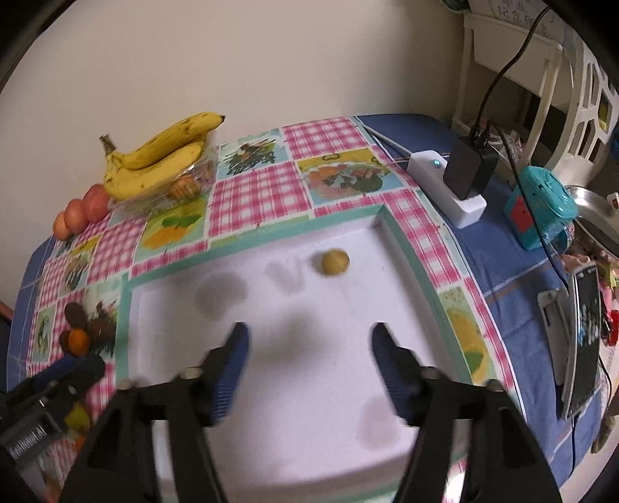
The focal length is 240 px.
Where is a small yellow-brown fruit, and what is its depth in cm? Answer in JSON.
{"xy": [334, 262], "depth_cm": 20.7}
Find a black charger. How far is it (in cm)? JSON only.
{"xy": [460, 182], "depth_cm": 20.7}
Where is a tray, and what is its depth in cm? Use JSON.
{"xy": [309, 406], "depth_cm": 16.0}
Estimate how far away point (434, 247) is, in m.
0.218
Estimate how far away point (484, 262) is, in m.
0.203
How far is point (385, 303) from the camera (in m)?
0.195
